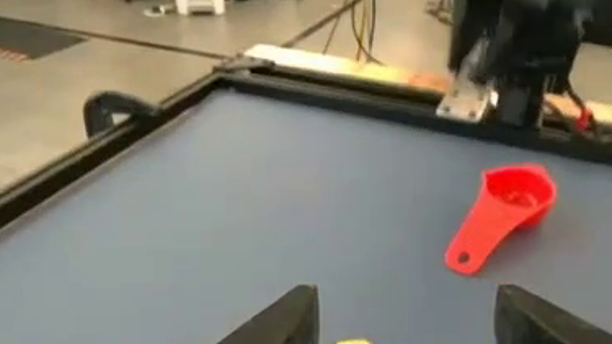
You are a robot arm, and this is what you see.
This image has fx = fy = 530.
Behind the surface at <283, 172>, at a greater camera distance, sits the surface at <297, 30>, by 349 centimetres.
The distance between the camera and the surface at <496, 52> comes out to 39 centimetres.
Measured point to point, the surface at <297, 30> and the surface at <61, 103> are 179 centimetres apart.
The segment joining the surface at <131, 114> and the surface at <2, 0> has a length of 466 centimetres.
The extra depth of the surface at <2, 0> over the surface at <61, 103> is 163 centimetres.
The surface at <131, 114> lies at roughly 58 centimetres from the camera.
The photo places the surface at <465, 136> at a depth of 58 centimetres.
